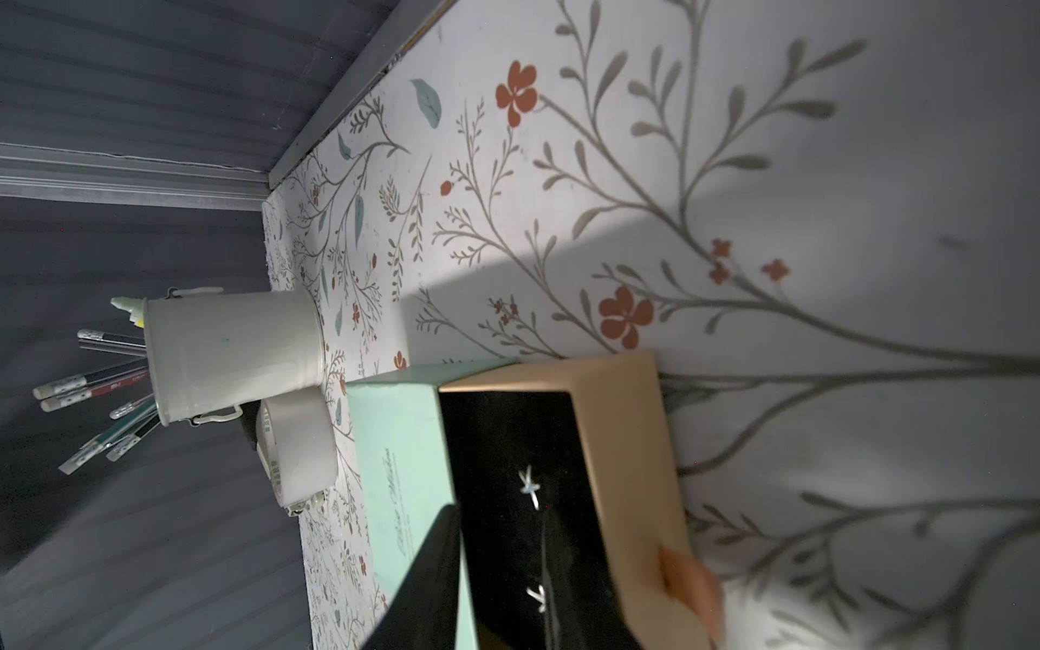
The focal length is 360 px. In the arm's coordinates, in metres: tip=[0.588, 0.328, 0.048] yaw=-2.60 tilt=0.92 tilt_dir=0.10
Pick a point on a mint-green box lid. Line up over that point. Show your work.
Mint-green box lid: at (420, 443)
Spot straight below the gripper: (581, 483)
Offset right in the image ≈ -0.035 m
Offset up in the image ≈ 0.011 m
Image right, in the arm's axes = (cos(yaw), sin(yaw)) = (cos(-2.60), sin(-2.60)) = (-0.857, -0.516)
Image up, in the arm's axes = (-sin(yaw), cos(yaw)) = (0.516, -0.857)
Move = offset right × image right + offset up × image up = -0.035 × (-0.857, -0.516) + 0.011 × (0.516, -0.857) = (0.036, 0.009) m
New position = tip + move = (0.588, 0.328) + (0.036, 0.009) = (0.624, 0.337) m
Length of the move = √(0.036² + 0.009²) = 0.037 m
Lined up already (within 0.02 m)? 0.037 ≥ 0.02, so no
